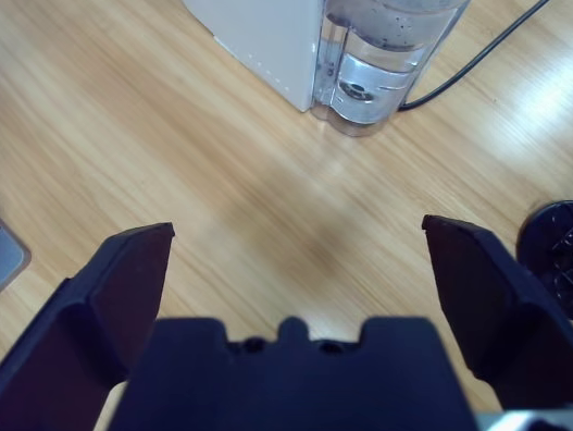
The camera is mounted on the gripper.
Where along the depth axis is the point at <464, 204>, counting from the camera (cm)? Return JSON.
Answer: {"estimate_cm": 30.4}
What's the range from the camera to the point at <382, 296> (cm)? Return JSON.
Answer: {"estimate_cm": 28.1}
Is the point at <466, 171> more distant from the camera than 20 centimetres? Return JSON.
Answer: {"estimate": true}
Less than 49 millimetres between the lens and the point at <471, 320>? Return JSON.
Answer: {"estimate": false}
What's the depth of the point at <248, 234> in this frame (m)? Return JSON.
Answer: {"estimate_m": 0.295}
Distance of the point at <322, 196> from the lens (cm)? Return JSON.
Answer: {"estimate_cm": 30.5}
